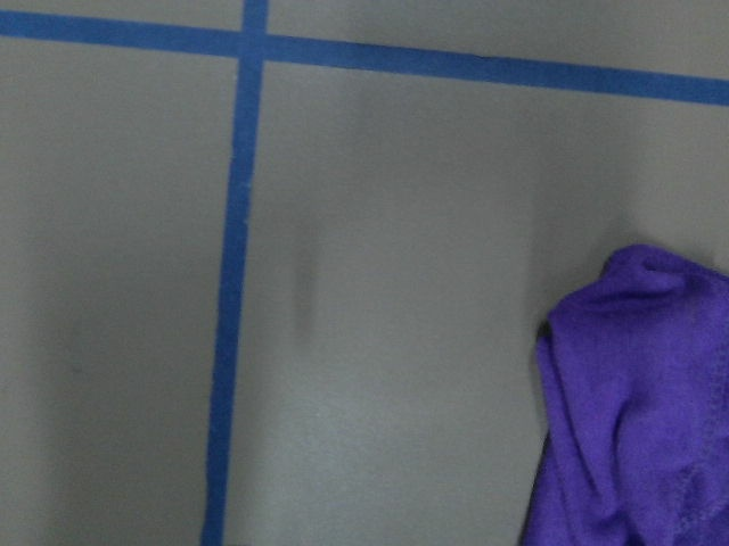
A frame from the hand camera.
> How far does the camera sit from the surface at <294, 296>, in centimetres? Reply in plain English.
The surface at <294, 296> has a depth from the camera of 21.8 cm.
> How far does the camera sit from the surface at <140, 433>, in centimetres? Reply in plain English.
The surface at <140, 433> has a depth from the camera of 22.6 cm.
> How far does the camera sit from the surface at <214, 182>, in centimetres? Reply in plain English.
The surface at <214, 182> has a depth from the camera of 21.2 cm.
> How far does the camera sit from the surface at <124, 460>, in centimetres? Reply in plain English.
The surface at <124, 460> has a depth from the camera of 22.8 cm.
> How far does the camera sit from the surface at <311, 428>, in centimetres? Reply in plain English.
The surface at <311, 428> has a depth from the camera of 22.6 cm.
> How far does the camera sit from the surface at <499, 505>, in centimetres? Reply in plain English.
The surface at <499, 505> has a depth from the camera of 23.0 cm.
